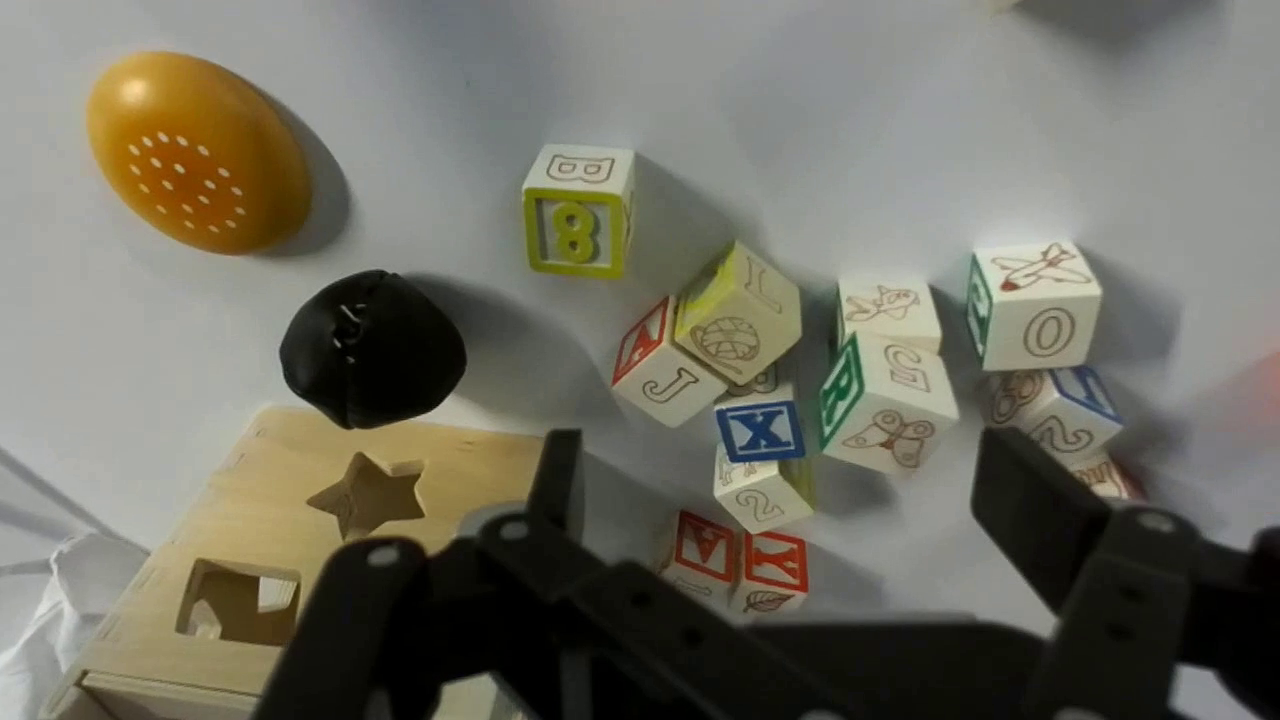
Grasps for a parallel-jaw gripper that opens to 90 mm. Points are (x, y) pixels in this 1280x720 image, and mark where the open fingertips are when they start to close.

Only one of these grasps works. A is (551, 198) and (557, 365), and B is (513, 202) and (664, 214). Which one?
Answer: B

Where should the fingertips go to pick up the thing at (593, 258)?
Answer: [[509, 192], [666, 203]]

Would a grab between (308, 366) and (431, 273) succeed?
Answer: Yes

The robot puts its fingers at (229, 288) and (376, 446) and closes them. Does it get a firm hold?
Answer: No

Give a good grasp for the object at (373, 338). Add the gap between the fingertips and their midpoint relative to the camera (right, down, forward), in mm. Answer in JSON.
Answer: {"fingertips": [[266, 330], [489, 339]], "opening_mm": 88, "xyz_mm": [-101, -11, 274]}

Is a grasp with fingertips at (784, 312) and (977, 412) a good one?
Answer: Yes

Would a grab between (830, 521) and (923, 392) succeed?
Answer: No

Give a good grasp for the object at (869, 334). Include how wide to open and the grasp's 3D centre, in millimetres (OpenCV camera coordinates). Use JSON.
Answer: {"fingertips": [[772, 335], [974, 409]], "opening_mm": 75, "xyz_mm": [76, 3, 243]}

